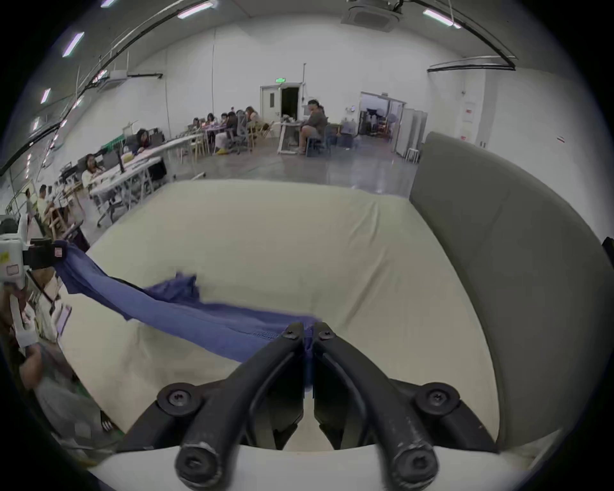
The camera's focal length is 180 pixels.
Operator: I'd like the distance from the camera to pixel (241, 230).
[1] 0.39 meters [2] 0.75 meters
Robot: [2]
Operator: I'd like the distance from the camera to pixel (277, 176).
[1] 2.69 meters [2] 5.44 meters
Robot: [1]
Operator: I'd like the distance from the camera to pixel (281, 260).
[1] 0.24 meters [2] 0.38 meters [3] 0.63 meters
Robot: [3]
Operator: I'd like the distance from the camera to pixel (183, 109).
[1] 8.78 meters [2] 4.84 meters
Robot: [2]
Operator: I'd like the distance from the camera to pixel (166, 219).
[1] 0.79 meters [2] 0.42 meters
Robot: [1]
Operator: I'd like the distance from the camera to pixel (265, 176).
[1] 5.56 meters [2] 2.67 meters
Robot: [2]
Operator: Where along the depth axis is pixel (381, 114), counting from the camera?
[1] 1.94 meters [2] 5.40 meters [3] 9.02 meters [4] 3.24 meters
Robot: [2]
